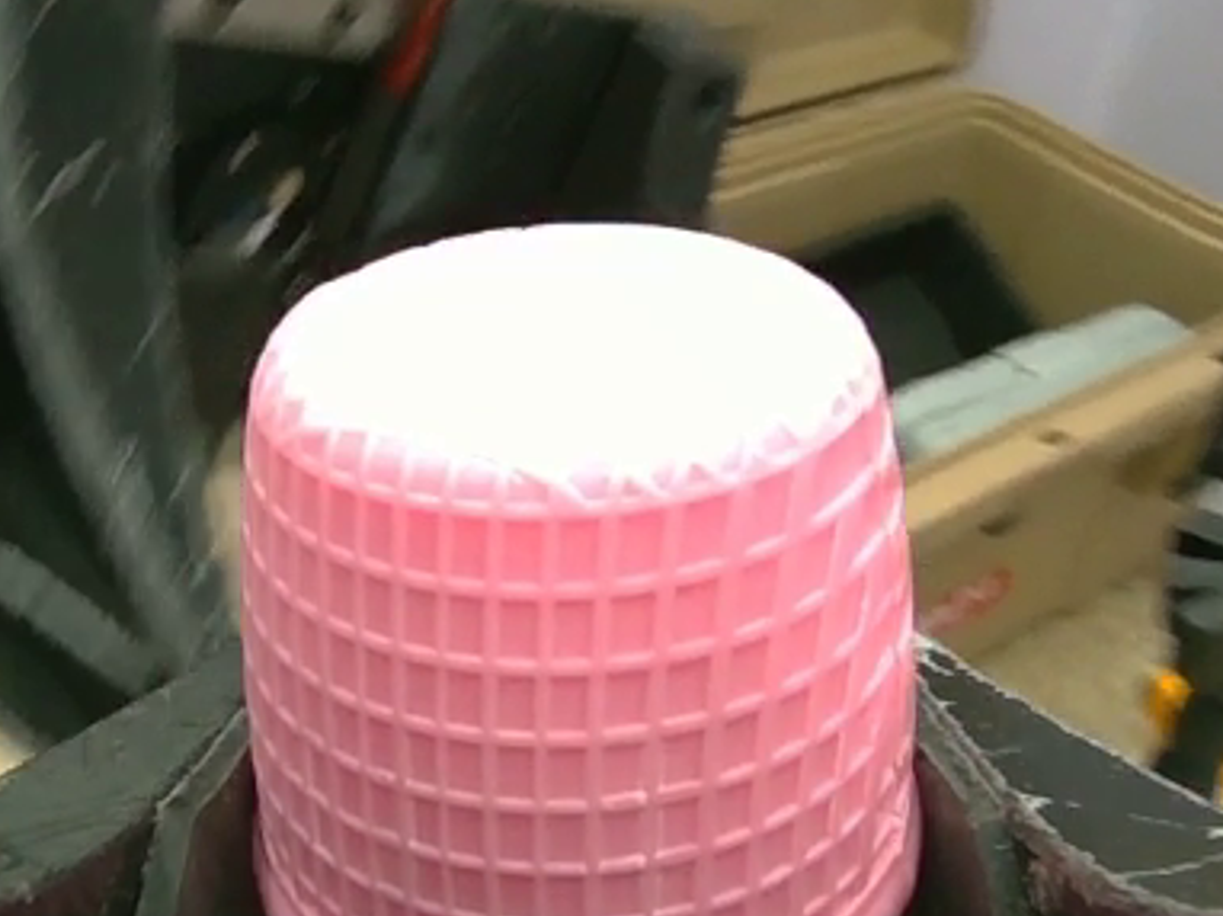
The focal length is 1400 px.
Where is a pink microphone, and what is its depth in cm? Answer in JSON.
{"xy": [577, 552], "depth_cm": 7.5}
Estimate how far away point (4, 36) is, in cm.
14.5
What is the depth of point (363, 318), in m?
0.091
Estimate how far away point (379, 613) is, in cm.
7.8
